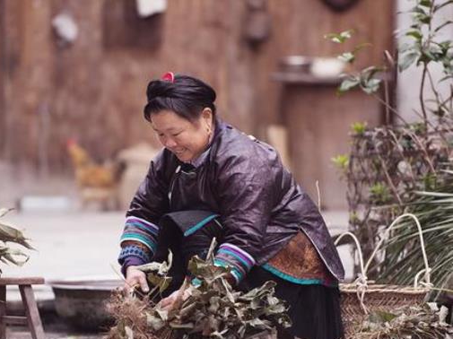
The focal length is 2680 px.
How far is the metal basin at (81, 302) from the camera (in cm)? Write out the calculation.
Edge pixels: (49, 283), (121, 283)
Real span ≈ 31.6 cm
Span in pixels = 121 - 49 = 72 px
Depth = focal length · real span / span in pixels = 2680 · 31.6 / 72 = 1176.2 cm
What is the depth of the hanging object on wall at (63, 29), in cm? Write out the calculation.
Edge pixels: (57, 14), (74, 41)
Real span ≈ 31.2 cm
Span in pixels = √((74 - 57)² + (41 - 14)²) = 32 px
Depth = focal length · real span / span in pixels = 2680 · 31.2 / 32 = 2613.0 cm
